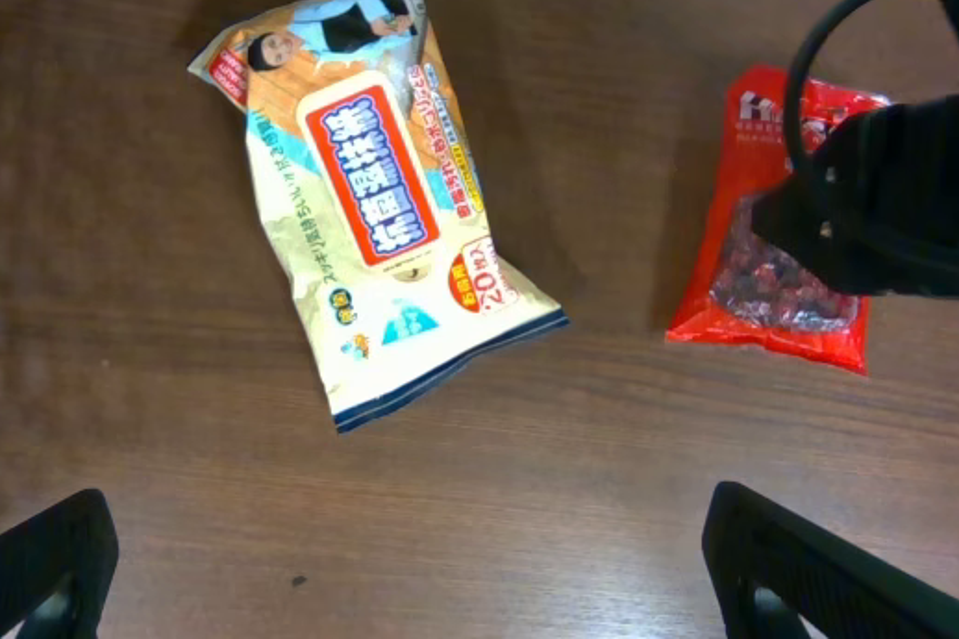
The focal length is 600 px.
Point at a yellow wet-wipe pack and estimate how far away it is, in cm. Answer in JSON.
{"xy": [410, 297], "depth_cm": 32.0}
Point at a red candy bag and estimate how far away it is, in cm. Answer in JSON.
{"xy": [759, 302], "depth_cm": 31.8}
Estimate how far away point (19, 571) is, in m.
0.072
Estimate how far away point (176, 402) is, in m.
0.335
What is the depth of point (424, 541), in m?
0.346
